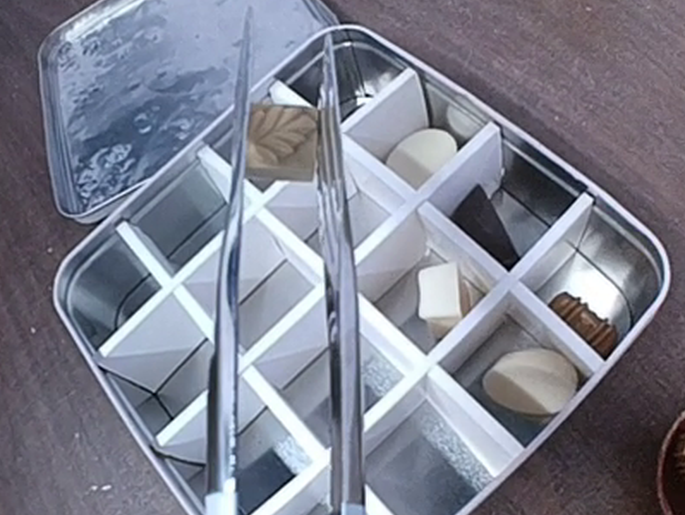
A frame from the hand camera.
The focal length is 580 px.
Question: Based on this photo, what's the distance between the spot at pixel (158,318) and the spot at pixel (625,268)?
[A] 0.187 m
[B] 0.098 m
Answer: [A] 0.187 m

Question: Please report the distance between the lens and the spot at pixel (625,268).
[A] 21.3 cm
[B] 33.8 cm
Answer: [A] 21.3 cm

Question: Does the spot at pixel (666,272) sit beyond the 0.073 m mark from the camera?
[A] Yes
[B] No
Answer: [A] Yes

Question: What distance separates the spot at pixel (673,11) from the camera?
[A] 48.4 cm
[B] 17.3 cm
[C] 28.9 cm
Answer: [C] 28.9 cm

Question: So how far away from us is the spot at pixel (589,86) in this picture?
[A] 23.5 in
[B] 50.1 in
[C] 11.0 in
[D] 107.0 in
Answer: [C] 11.0 in

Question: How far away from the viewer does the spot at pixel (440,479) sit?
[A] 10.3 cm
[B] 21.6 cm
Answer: [B] 21.6 cm

